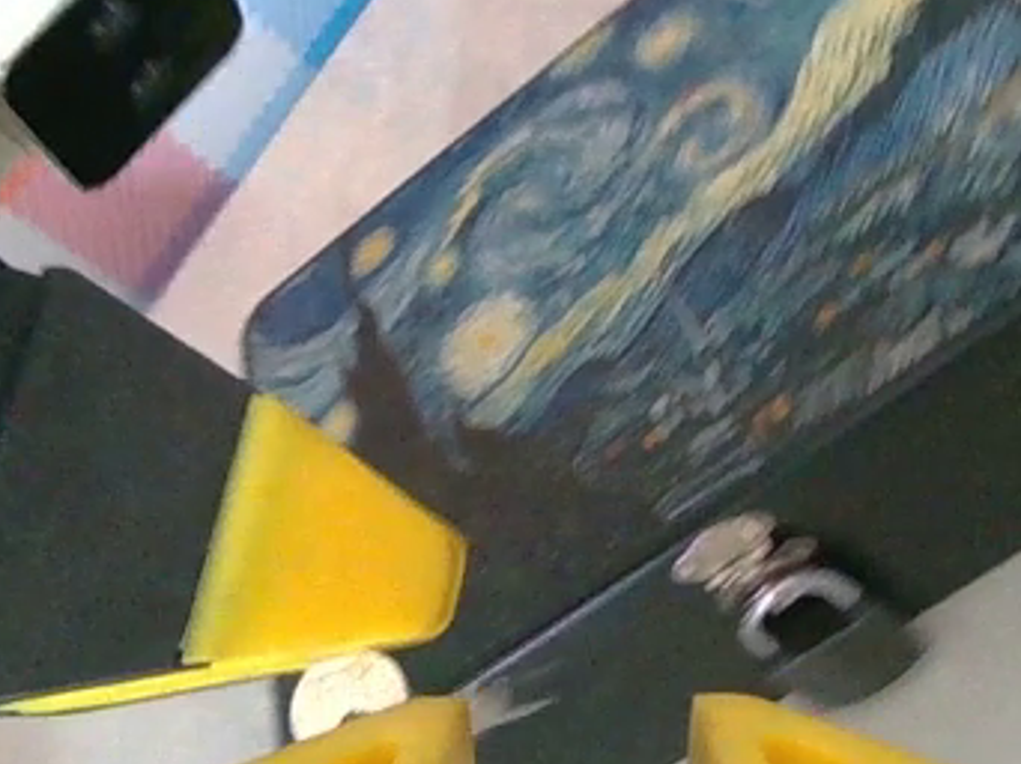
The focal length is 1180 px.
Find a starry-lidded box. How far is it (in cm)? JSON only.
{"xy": [822, 258], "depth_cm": 26.1}
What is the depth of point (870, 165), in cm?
26.6
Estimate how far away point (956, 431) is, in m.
0.244
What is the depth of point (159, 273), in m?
0.699
